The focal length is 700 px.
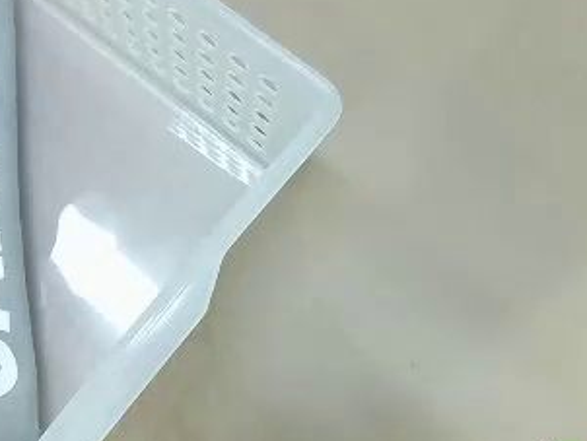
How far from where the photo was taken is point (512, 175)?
27.6cm

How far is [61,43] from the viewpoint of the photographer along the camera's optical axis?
270 mm

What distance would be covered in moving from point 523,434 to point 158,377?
14.1 centimetres

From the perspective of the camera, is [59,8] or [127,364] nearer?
[127,364]

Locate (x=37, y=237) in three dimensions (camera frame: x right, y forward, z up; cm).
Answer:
(-9.6, 25.4, -0.6)

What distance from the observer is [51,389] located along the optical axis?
9.61 inches

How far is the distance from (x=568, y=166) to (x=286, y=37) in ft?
0.421

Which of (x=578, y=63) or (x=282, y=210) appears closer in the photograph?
(x=282, y=210)

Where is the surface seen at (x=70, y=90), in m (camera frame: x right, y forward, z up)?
(-0.088, 0.267, 0.052)

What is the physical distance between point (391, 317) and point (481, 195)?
0.061m

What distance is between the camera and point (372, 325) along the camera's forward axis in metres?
0.259

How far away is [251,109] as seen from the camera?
0.230 meters

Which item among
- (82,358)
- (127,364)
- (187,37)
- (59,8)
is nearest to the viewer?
(127,364)

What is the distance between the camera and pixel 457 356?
260 mm

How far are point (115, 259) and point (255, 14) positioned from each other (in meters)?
0.114

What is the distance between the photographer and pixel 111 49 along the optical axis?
0.269 m

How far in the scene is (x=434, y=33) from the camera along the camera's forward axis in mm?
286

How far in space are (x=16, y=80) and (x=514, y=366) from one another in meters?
0.227

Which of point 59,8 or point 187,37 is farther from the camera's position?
point 59,8

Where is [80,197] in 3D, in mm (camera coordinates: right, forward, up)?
(-80, 259, 9)

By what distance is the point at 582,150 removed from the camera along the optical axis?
11.09 inches

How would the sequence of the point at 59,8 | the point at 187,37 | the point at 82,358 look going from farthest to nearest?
the point at 59,8
the point at 82,358
the point at 187,37

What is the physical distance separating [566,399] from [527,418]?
19mm
